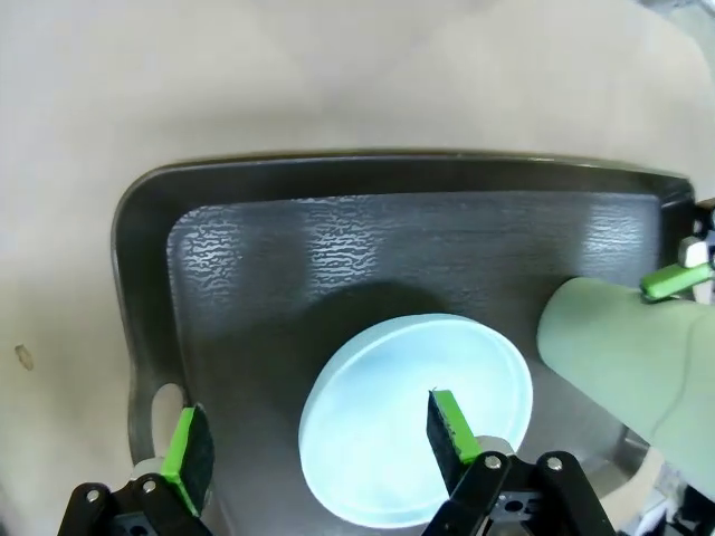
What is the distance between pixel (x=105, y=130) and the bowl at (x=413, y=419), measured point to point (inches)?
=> 7.8 in.
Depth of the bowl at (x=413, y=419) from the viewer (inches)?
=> 6.7 in.
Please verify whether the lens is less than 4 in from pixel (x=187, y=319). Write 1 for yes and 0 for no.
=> 0
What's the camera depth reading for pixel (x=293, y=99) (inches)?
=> 7.1 in.
